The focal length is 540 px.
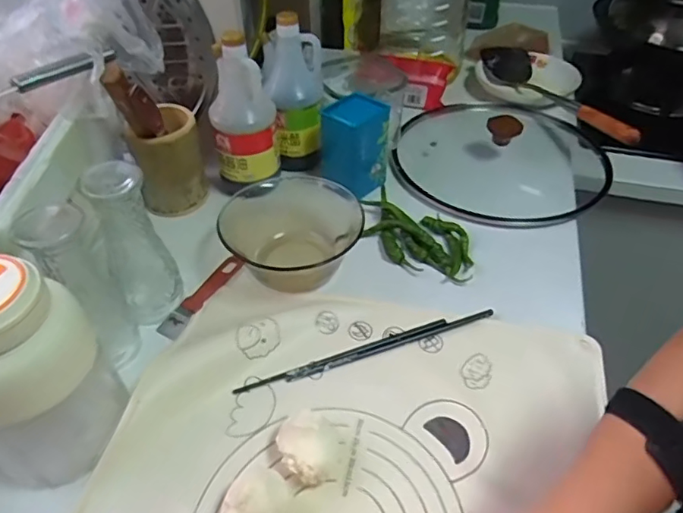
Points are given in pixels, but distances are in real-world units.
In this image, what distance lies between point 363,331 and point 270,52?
39.3cm

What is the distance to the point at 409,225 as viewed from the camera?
67.8cm

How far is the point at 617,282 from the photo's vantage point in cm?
110.1

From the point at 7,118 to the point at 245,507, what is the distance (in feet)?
1.535

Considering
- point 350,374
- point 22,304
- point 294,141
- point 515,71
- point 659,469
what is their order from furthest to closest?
point 515,71 > point 294,141 > point 350,374 > point 22,304 > point 659,469

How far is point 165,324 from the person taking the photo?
23.29 inches

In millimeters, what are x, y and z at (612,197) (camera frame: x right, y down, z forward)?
(493, -107, 976)

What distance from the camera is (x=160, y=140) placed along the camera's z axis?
0.648m

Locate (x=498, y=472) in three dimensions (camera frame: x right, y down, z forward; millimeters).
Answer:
(140, 191, 476)

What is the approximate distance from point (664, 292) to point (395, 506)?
0.889 meters

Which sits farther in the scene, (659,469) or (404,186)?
(404,186)

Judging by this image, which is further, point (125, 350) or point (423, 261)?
point (423, 261)

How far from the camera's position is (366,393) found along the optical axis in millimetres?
529

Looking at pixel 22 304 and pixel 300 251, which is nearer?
pixel 22 304

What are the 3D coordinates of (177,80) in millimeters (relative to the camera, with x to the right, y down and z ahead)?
(-224, -240, 730)

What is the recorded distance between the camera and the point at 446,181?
2.848 feet

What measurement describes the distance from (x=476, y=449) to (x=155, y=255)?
1.233 feet

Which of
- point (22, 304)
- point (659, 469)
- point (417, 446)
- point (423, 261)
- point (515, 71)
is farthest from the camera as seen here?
point (515, 71)

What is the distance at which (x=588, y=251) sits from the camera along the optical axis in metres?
1.078

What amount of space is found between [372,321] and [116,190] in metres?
0.295

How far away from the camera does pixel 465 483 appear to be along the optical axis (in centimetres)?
46.6

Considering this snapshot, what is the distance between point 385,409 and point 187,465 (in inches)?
7.43

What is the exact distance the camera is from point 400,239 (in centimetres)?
69.6
